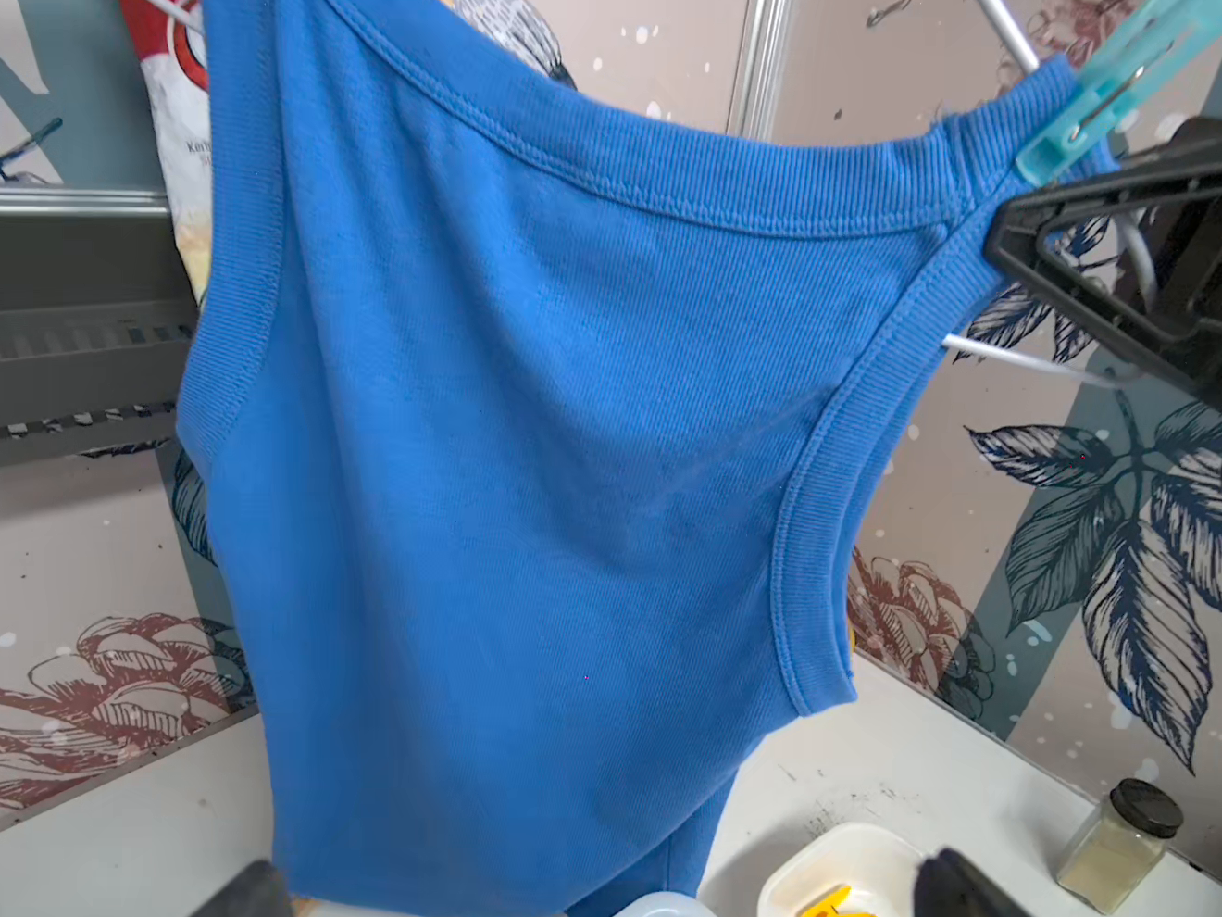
In the real world, how long is the small jar at (1117,847) in inches? Use a full sentence.

End to end, the small jar at (1117,847) spans about 4.3 in.

Checking: how far is the light blue-teal clothespin at (1142,59) from my camera right now in inches? Use a full sentence.

The camera depth at the light blue-teal clothespin at (1142,59) is 6.5 in.

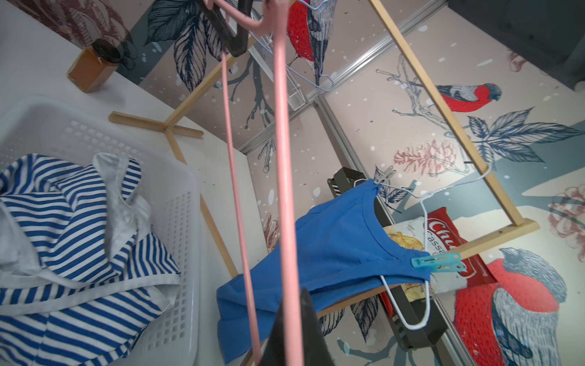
In the real world, how long is the amber jar at (94,66) in inches? Use a full sentence.

End to end, the amber jar at (94,66) spans about 4.4 in.

Checking: how far is the teal clothespin at (445,262) from my camera right now in inches? Use a full sentence.

The camera depth at the teal clothespin at (445,262) is 10.4 in.

